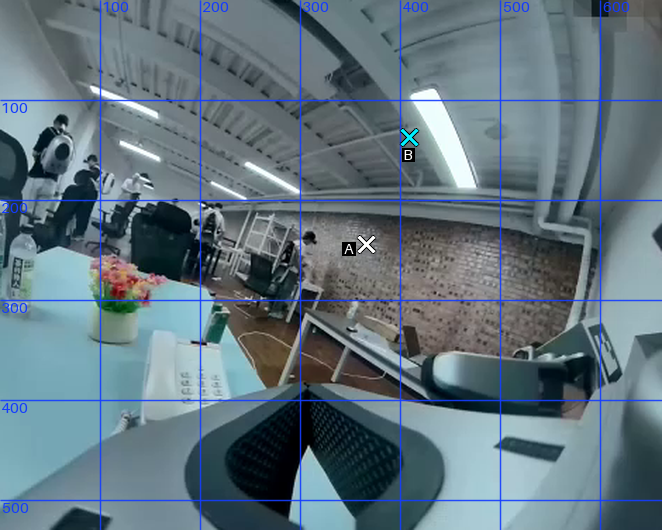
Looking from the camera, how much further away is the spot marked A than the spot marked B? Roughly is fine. That's about 152 cm.
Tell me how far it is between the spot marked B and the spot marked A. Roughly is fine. Straight line: 197 cm.
